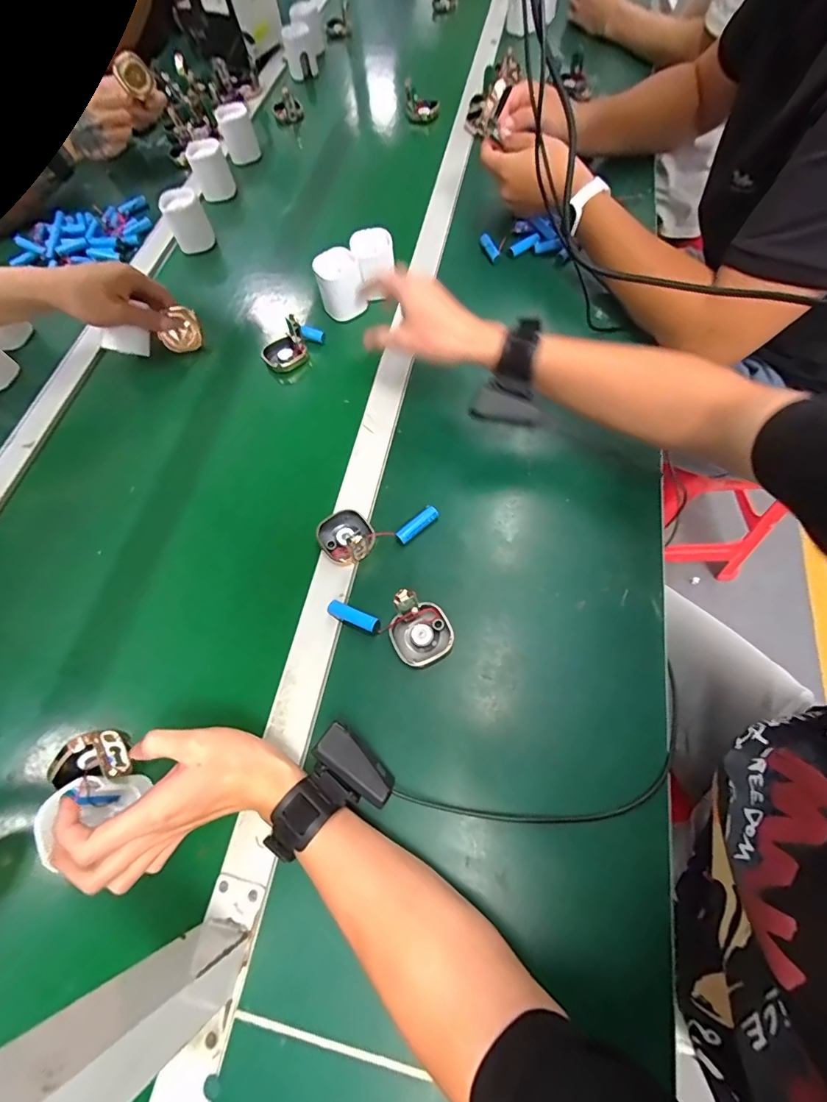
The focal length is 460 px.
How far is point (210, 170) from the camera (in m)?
0.750
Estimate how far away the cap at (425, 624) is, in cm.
41.9
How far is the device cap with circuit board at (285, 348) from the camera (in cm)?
59.6
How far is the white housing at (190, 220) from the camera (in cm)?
72.2
